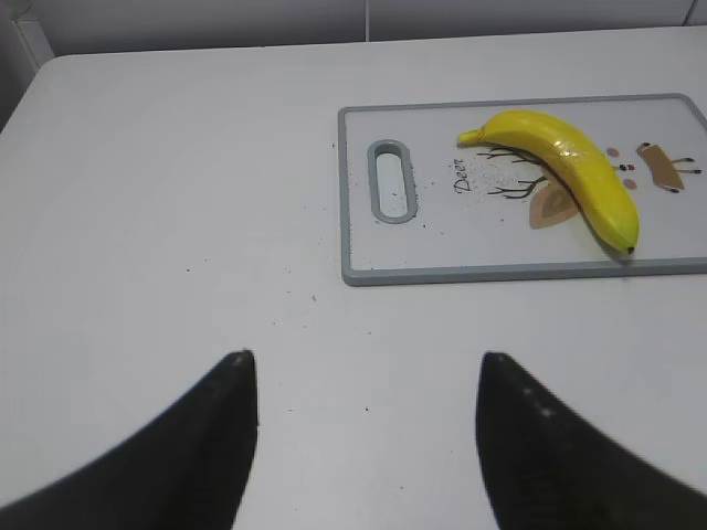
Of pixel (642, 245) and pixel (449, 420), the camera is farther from pixel (642, 245).
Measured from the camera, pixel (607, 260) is 42.5 centimeters away.
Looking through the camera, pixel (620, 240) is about 41.0 centimeters away.
